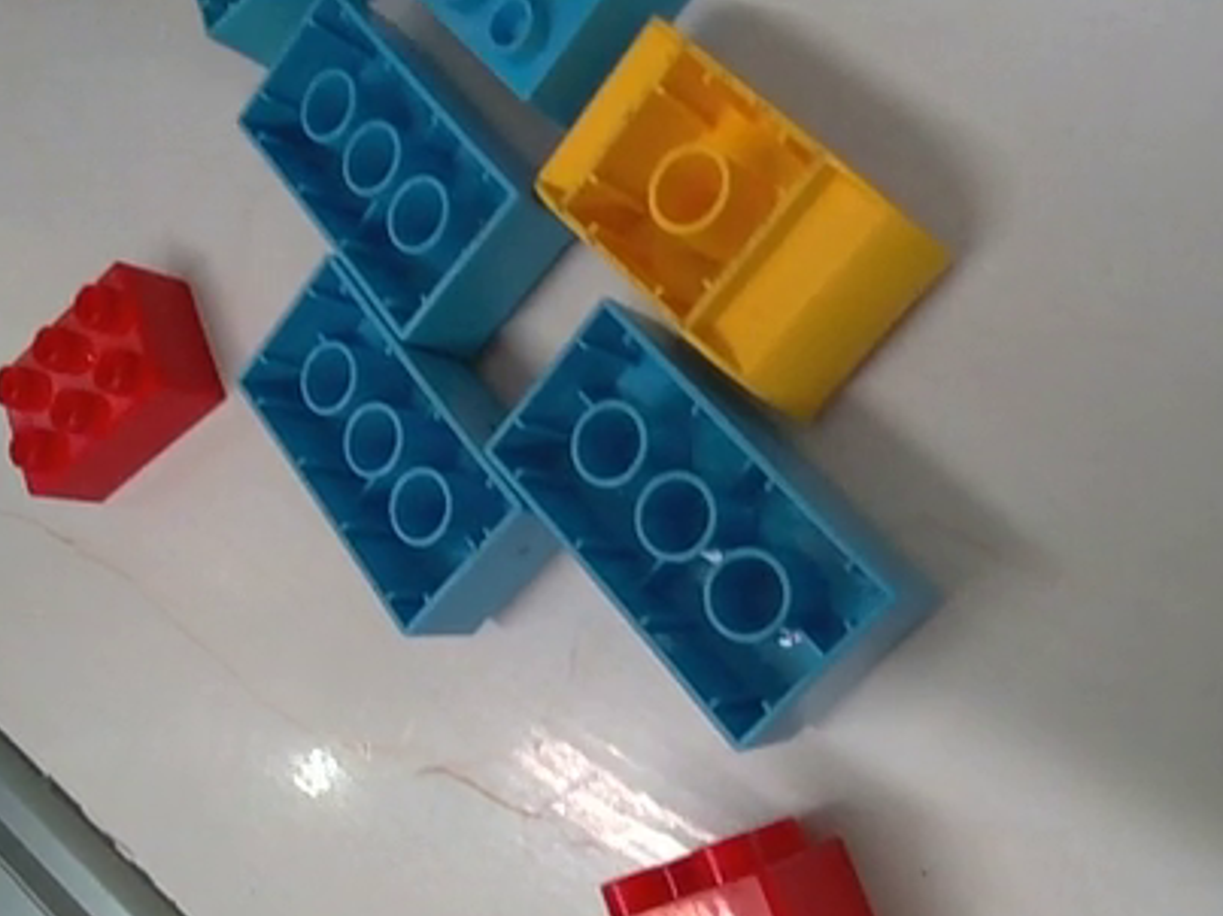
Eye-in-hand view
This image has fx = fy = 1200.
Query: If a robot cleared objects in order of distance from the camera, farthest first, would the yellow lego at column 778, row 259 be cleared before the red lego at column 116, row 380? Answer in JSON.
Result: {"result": "no"}
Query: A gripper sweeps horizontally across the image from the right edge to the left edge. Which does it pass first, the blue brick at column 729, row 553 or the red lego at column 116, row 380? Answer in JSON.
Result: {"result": "the blue brick"}
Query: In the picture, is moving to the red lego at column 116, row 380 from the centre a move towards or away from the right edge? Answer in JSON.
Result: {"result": "away from"}
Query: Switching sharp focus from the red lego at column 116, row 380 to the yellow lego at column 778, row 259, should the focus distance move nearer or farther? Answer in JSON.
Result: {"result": "nearer"}
